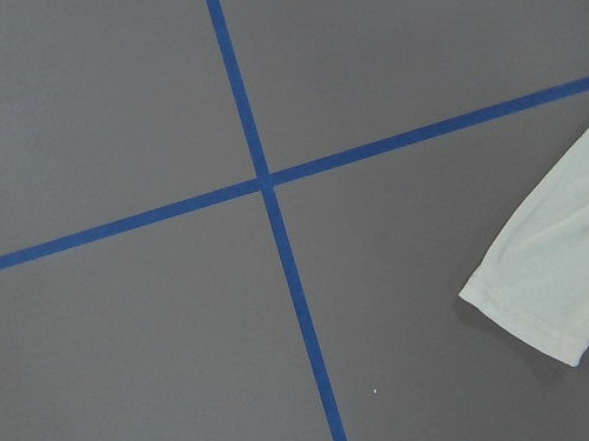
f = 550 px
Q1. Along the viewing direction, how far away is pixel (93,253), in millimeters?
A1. ~425 mm

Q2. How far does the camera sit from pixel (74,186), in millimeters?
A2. ~429 mm

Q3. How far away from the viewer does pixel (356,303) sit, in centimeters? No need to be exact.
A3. ~41 cm

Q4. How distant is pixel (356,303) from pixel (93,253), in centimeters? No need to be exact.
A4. ~21 cm

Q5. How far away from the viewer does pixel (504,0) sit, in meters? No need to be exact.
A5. ~0.41 m

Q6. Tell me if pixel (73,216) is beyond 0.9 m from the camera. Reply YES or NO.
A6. NO

